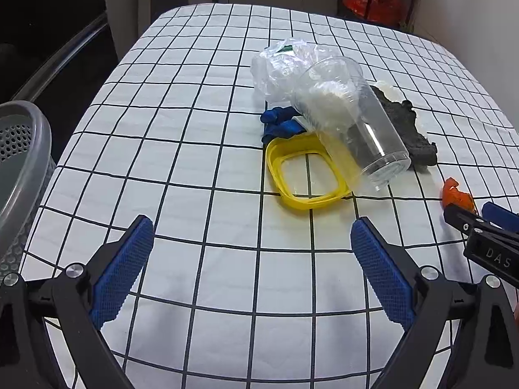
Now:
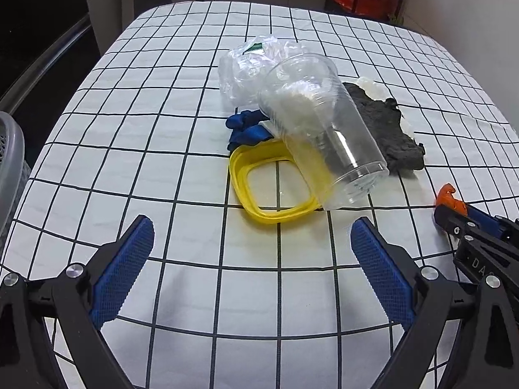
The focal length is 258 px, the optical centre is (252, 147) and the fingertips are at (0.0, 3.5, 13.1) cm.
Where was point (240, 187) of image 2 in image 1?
[275, 176]
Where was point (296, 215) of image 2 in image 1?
[326, 202]
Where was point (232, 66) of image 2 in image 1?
[265, 65]
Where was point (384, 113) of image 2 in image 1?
[401, 114]
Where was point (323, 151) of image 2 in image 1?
[350, 145]
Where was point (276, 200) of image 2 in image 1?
[308, 189]
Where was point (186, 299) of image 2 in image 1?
[225, 279]
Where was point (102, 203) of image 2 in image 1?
[139, 190]
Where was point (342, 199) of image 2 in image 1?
[368, 186]
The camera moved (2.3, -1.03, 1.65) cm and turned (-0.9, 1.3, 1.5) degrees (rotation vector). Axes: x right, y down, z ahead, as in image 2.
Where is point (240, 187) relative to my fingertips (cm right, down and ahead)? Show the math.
In image 1: (275, 176)
Lens distortion: small
Without the rotation = (275, 176) rotated by (0.9, -1.3, -1.5) degrees = (270, 171)
Shift in x = 270 - 240 = 30 px
Pixels from centre = 270 - 252 = 18 px
Depth = (focal length · move right - pixels from centre · move ahead) / shift = (258 · 2.3 - 18 · 1.65) / 30 = (593.4 - 29.7) / 30 = 563.7 / 30 = 18.8 cm
Right of the camera = (x - centre x) · depth / focal length = (240 - 252) · 18.8 / 258 = -0.9 cm
Down from the camera = (y - centre y) · depth / focal length = (187 - 147) · 18.8 / 258 = 2.9 cm
From the fingertips = (right, down, depth) - fingertips = (-0.9, 2.9, 18.8) - (0.0, 3.5, 13.1) = (-0.9, -0.6, 5.7) cm
Between the fingers? no
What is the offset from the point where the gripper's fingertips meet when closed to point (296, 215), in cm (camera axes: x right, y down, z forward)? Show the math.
In image 1: (326, 202)
Lens distortion: too large to triangulate
Estimated depth ≈ 17.4 cm
Right of the camera ≈ 3.0 cm
Down from the camera ≈ 4.8 cm
From the fingertips = (right, down, depth) - fingertips = (3.0, 4.8, 17.4) - (0.0, 3.5, 13.1) = (3.0, 1.3, 4.3) cm
Between the fingers? no
